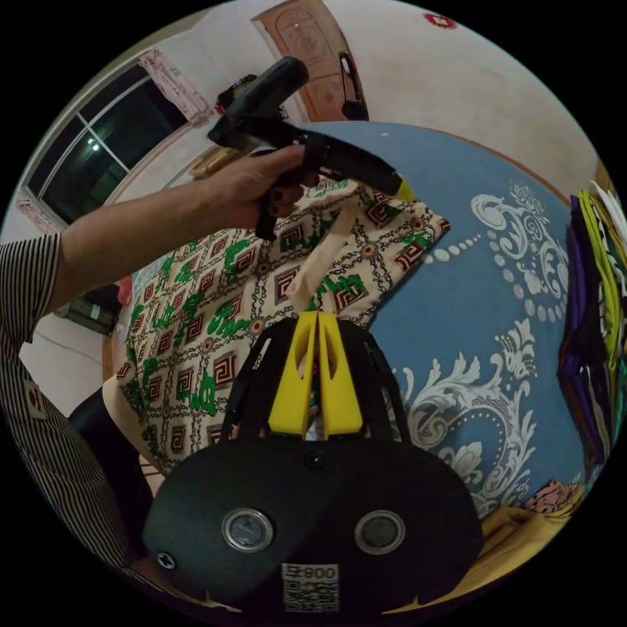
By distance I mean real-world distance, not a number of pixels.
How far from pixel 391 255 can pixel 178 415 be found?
16.71 inches

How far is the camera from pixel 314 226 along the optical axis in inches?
11.70

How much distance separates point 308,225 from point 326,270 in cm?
11.4

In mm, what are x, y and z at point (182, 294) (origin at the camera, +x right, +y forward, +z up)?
(-314, 362, 60)

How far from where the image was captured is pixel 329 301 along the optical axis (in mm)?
232

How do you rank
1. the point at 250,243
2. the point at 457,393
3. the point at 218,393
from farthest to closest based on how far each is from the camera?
the point at 250,243 → the point at 218,393 → the point at 457,393

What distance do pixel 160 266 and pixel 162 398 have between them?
17.52 inches

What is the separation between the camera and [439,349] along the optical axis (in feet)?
0.58

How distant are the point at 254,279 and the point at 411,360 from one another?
262 mm

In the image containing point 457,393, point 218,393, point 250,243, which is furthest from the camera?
point 250,243

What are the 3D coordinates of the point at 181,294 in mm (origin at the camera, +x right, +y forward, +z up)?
(-317, 363, 58)

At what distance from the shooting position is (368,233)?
25.7 centimetres

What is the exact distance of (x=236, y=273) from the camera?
0.31m

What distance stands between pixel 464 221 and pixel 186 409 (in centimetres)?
55.7

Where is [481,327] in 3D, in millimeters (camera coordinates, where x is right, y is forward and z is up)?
(196, 166, -9)

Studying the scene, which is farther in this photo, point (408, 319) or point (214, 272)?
point (214, 272)

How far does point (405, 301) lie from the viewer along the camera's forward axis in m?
0.21

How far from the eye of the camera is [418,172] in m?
0.28

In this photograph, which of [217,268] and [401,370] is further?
[217,268]

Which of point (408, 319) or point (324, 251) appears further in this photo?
point (324, 251)

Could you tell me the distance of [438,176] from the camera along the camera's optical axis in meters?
0.26

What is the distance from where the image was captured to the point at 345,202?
0.30 m

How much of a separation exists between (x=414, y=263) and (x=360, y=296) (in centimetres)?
9.0
